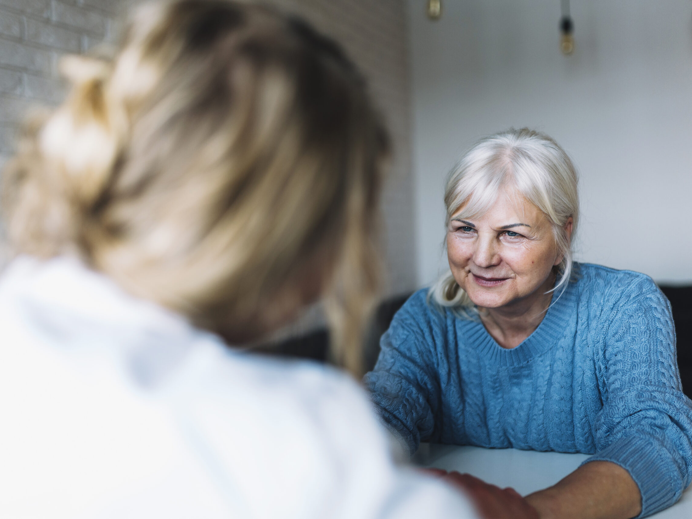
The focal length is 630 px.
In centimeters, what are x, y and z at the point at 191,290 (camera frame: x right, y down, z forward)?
(-12, 2, 48)

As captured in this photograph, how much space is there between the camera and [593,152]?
12.4 feet

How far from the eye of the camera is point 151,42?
53cm

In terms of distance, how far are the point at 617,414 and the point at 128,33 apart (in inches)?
38.2

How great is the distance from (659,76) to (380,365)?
3102 millimetres

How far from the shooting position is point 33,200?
1.90 ft

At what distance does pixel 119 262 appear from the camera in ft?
1.65

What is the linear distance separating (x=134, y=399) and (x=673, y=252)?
3791mm

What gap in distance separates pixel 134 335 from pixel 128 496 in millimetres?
115

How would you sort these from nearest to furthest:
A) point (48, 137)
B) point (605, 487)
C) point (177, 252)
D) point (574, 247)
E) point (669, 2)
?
point (177, 252)
point (48, 137)
point (605, 487)
point (574, 247)
point (669, 2)

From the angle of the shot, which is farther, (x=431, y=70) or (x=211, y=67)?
(x=431, y=70)

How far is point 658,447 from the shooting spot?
0.98 meters

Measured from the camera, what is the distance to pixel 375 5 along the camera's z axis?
13.0 ft

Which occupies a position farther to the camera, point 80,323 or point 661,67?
point 661,67

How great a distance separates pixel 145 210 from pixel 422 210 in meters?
3.97

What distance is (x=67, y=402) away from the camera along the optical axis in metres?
0.45

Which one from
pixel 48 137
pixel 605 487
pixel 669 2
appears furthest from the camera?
pixel 669 2

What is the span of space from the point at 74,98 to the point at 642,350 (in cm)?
105

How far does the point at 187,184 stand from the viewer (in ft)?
1.58

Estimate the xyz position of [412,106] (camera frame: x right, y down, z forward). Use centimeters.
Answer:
(45, -105, 437)

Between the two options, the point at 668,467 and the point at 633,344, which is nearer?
the point at 668,467

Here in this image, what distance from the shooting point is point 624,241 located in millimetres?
3730

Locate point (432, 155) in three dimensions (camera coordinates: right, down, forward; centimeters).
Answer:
(59, -71, 432)
